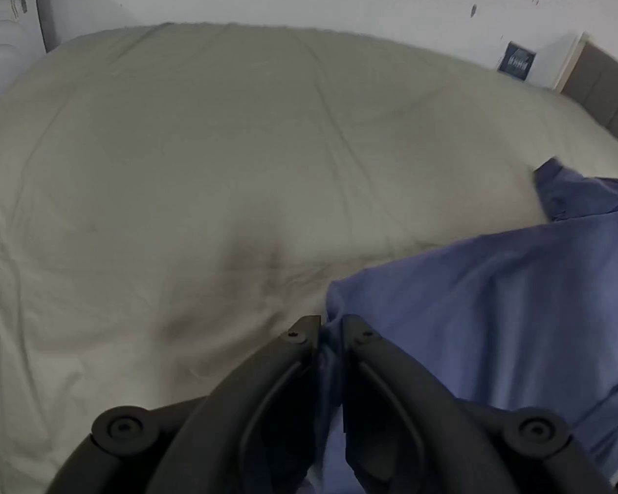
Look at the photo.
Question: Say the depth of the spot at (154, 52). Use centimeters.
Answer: 44.1 cm

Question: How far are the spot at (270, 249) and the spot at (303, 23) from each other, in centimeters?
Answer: 84.1 cm

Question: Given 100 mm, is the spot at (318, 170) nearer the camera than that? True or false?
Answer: false

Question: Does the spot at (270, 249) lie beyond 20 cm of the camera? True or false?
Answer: true

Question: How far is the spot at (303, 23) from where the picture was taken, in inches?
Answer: 27.1 in

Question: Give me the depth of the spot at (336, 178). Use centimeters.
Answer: 28.7 cm

